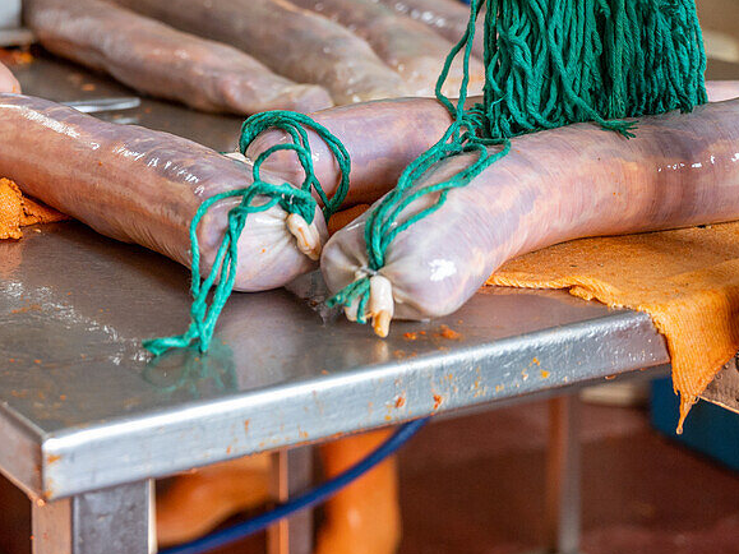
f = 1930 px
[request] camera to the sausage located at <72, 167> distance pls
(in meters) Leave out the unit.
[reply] 1.298
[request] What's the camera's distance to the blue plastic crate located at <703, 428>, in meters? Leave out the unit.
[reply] 2.559
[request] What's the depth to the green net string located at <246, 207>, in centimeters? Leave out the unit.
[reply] 116.3
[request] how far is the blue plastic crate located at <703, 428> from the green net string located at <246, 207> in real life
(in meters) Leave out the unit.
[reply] 1.600
